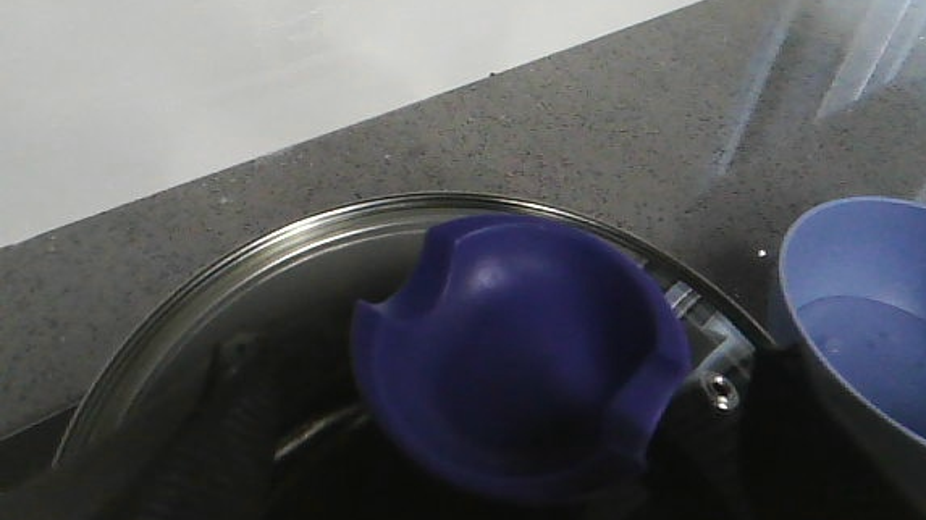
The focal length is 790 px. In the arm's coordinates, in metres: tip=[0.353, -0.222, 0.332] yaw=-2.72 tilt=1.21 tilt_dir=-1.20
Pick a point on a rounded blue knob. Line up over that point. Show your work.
Rounded blue knob: pixel (517, 356)
Spot straight below the gripper: (497, 460)
Gap right in the image ≈ 0.004 m
Gap up in the image ≈ 0.021 m
Image right, in the arm's axes = (cos(yaw), sin(yaw)) = (cos(-2.72), sin(-2.72)) = (-0.912, -0.409)
Image up, in the arm's axes = (-sin(yaw), cos(yaw)) = (0.409, -0.912)
Move = gap right * image right + gap up * image up = 0.004 * (-0.912, -0.409) + 0.021 * (0.409, -0.912) = (0.005, -0.021) m
New position = tip + move = (0.353, -0.222) + (0.005, -0.021) = (0.358, -0.243) m
Length of the move = sqrt(0.005^2 + (-0.021)^2) = 0.022 m
Lined up before the move (within 0.02 m)? 0.022 >= 0.02, so no
